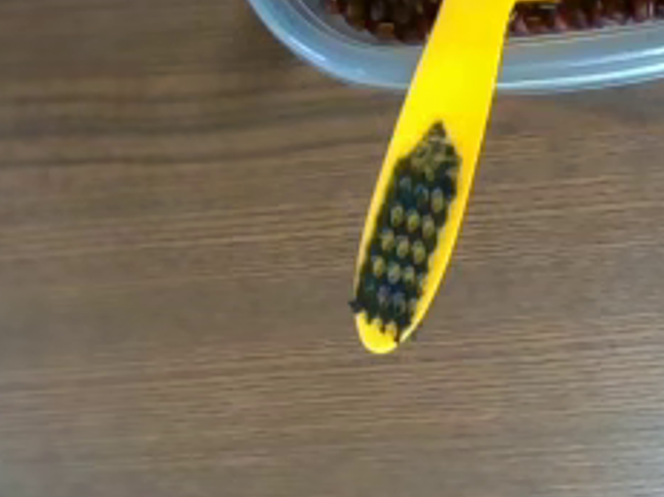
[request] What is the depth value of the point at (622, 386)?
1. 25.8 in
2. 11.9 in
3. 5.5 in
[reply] 2
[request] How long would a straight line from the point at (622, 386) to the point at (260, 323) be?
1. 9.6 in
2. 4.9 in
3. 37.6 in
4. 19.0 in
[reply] 2
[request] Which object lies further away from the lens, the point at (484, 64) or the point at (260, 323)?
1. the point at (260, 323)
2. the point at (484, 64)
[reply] 1
